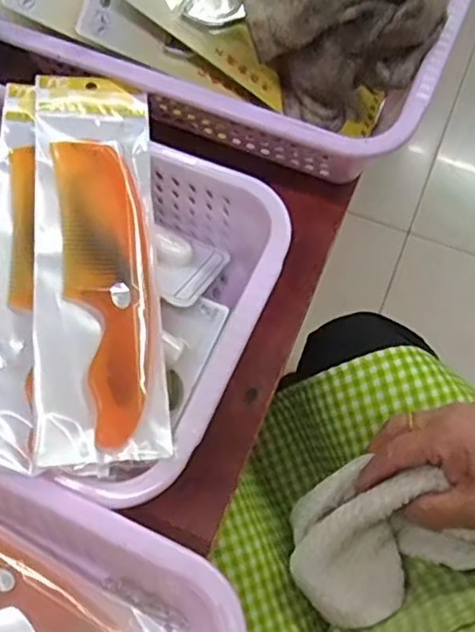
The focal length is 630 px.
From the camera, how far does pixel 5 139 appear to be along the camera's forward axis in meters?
0.409

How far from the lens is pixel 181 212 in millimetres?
448

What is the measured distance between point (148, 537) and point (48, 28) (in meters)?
0.352

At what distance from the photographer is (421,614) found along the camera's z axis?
14.99 inches

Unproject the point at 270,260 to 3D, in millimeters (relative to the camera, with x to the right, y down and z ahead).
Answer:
(21, -35, 389)

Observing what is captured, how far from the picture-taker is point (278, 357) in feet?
1.478

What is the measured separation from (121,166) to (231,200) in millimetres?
75

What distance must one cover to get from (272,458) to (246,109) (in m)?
0.286

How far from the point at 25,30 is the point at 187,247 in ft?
0.655

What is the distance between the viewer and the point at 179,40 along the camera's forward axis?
0.449m

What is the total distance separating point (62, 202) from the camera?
1.266ft

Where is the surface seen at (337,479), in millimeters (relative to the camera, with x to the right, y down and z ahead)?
(70, 113, 432)

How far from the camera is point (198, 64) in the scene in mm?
461

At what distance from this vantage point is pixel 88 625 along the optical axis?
14.21 inches

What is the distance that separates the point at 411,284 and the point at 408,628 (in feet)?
2.646

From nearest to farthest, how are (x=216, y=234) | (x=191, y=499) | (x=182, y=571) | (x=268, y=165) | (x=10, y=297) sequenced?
(x=182, y=571), (x=10, y=297), (x=191, y=499), (x=216, y=234), (x=268, y=165)

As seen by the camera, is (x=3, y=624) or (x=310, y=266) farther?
(x=310, y=266)

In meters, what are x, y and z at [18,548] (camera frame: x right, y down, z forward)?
(-0.133, 0.141, 0.383)

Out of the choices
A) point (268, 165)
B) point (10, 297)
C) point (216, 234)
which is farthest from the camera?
point (268, 165)

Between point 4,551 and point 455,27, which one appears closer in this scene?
point 4,551

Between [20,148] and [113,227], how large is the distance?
0.082 metres

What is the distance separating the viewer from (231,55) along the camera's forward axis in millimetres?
457

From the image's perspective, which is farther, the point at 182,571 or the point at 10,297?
the point at 10,297
